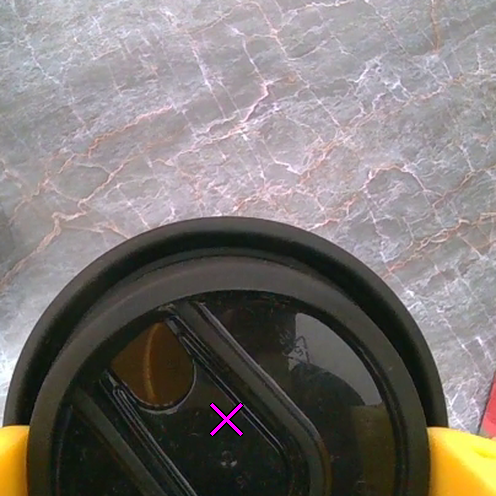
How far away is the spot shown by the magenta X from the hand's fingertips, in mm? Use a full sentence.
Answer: The spot shown by the magenta X sits 6 millimeters from the gripper's fingertips.
